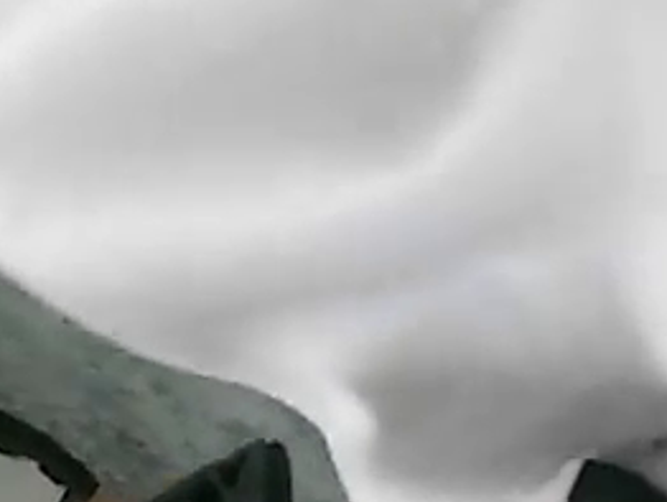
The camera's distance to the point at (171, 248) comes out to 4.6 in.
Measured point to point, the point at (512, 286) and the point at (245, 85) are 1.1 in apart.
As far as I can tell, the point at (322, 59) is 3.7 in from the camera.
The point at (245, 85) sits 3.9 in from the camera.
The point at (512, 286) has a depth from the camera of 3.9 in.
